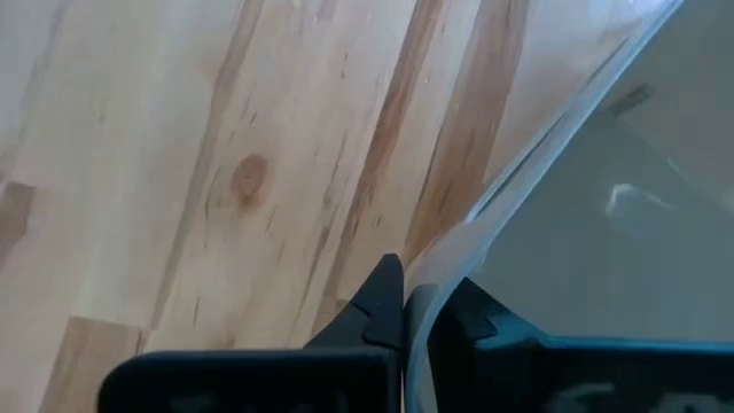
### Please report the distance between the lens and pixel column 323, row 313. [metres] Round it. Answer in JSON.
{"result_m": 0.24}

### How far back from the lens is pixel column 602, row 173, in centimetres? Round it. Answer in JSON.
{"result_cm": 30}

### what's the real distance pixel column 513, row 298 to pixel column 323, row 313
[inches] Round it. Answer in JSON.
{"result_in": 6}

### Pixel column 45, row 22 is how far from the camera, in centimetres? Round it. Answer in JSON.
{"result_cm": 19}

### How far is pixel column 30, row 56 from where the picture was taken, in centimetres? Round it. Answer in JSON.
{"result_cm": 19}

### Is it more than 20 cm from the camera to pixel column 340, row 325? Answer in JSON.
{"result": false}

